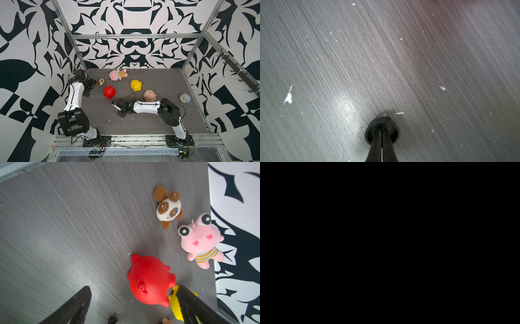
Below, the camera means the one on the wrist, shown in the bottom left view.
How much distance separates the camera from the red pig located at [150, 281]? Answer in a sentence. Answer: The camera is 8 inches from the red pig located at [150, 281].
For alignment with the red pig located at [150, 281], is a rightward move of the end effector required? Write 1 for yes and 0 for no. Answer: 1
